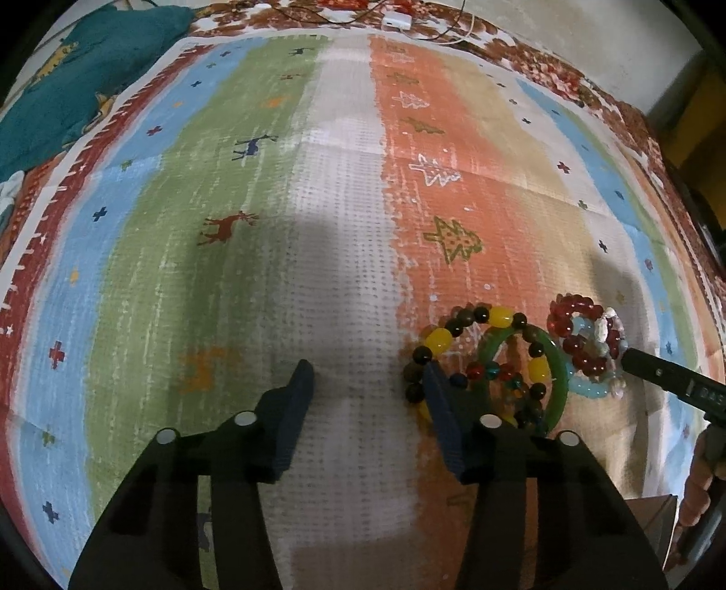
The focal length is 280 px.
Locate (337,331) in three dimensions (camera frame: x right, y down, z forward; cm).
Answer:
(-1.5, 1.5, 13.5)

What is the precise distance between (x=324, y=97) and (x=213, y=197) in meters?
0.161

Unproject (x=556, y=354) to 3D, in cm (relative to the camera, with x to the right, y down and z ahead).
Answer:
(12.4, 3.6, 15.1)

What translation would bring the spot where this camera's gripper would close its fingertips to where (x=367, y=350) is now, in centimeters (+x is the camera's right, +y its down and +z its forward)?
(0.0, -1.0, 0.3)

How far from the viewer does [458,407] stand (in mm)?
82

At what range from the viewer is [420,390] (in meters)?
0.125

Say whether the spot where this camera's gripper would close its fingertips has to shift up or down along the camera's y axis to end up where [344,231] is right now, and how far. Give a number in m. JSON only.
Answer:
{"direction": "up", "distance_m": 0.075}

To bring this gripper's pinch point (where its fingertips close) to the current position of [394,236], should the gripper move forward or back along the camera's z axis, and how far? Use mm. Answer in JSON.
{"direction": "forward", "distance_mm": 33}

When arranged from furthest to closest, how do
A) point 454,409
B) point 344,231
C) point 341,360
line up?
point 344,231, point 341,360, point 454,409

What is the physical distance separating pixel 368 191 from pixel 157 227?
14.5 centimetres

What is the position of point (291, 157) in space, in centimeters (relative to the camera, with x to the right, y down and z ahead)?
(-5.5, -10.3, 17.8)

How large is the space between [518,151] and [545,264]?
15.7cm

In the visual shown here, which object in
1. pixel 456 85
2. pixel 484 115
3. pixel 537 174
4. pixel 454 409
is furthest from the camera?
pixel 456 85

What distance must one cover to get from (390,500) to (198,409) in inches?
3.90

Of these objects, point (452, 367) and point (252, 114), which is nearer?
point (452, 367)

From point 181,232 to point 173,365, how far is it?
0.268ft

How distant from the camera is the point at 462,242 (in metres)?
0.172

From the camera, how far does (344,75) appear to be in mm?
254

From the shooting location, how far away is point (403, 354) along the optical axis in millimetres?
136

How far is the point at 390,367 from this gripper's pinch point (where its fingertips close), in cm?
1.2

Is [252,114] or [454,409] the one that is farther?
[252,114]

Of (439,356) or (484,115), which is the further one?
(484,115)

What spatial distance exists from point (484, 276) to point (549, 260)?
7.3 centimetres

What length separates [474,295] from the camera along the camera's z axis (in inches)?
6.20

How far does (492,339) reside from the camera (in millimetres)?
144

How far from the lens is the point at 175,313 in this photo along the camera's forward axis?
0.122 metres

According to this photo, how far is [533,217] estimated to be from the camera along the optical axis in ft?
0.661
